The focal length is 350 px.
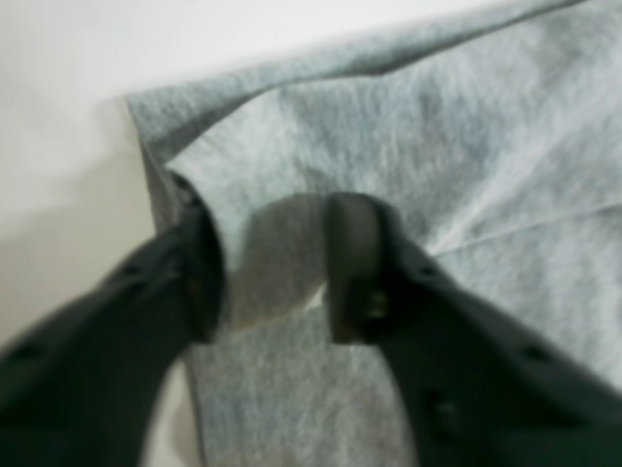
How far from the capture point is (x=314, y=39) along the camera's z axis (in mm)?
124

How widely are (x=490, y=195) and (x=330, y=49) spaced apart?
7.6 cm

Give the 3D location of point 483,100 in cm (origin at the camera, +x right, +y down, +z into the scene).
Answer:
(5.8, -4.5, 12.4)

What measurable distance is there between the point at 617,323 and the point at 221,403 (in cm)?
15.7

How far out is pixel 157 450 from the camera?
0.449ft

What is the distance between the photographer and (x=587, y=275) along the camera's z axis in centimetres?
13.9

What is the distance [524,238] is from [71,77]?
0.172 meters

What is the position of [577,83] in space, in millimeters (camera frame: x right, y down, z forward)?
(95, -53, 132)

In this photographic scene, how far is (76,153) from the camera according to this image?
0.119 metres

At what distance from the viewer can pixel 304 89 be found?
11.9 centimetres

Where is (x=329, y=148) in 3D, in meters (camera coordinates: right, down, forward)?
(0.006, -0.029, 0.119)

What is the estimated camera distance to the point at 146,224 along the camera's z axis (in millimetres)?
124

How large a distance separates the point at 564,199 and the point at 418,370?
97 millimetres

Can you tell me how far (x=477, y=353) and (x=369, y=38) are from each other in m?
0.109

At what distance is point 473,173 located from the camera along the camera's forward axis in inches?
4.82

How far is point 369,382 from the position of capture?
0.459 ft

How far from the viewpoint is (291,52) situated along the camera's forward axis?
0.123m
